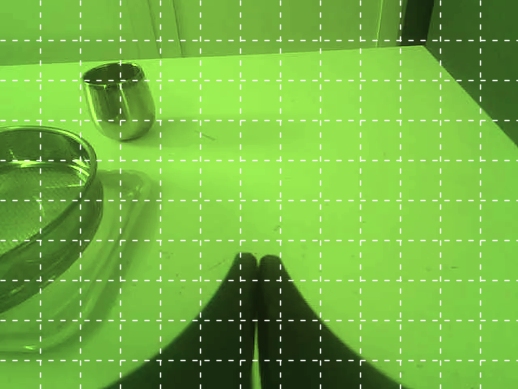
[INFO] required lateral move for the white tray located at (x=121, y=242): Left
